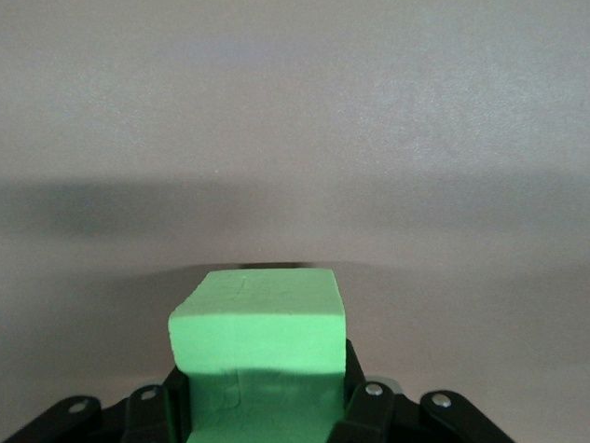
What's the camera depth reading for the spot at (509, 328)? approx. 0.207 metres
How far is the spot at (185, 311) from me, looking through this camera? approx. 0.126 metres
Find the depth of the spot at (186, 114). approx. 0.181 metres
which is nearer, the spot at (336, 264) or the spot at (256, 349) the spot at (256, 349)
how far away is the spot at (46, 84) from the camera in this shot approx. 0.177 metres
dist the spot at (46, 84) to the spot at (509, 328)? approx. 0.281 metres
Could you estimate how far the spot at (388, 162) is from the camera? approx. 0.187 metres
